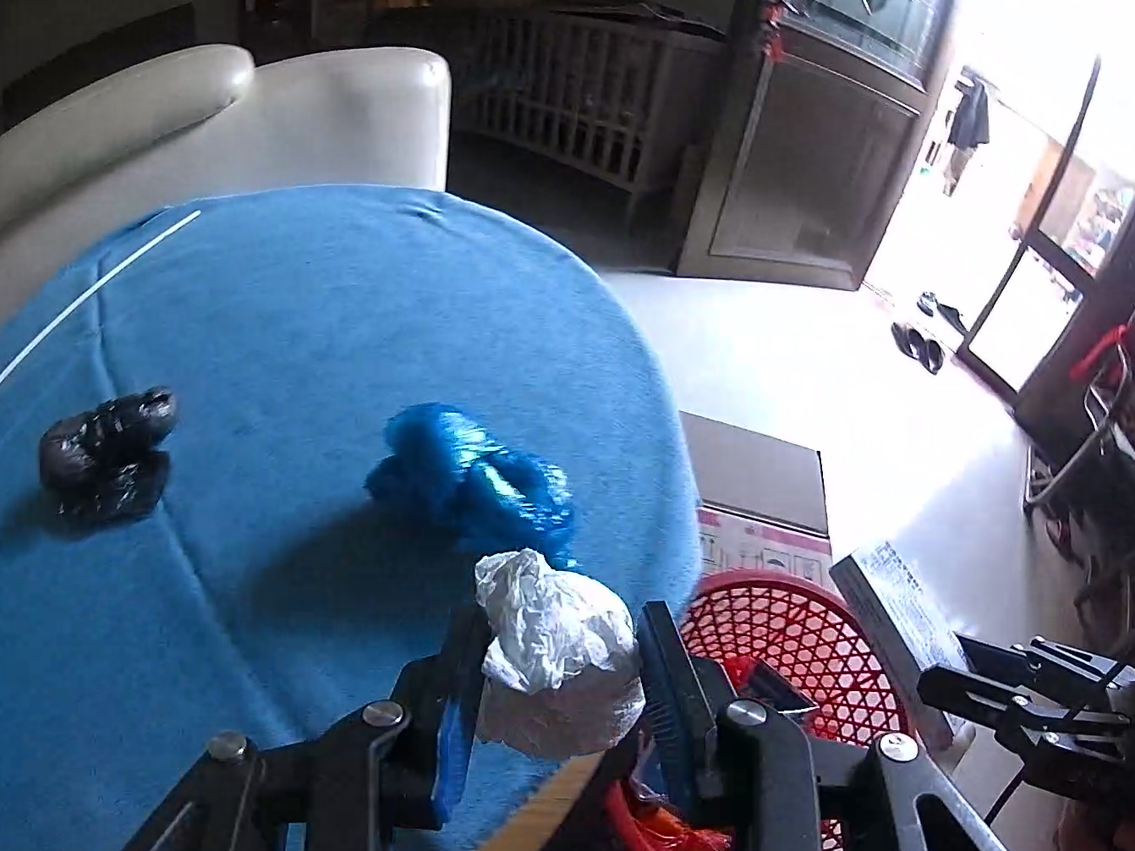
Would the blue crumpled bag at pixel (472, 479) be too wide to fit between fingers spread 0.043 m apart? yes
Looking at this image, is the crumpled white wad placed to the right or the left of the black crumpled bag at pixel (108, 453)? right
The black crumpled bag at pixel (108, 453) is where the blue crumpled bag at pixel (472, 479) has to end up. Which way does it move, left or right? left
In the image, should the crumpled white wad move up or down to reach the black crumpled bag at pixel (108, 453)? up
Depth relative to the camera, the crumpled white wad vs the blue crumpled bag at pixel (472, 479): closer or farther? closer
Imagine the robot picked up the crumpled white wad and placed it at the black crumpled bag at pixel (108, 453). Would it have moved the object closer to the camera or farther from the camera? farther
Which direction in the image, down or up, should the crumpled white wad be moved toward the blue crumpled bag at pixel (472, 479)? up
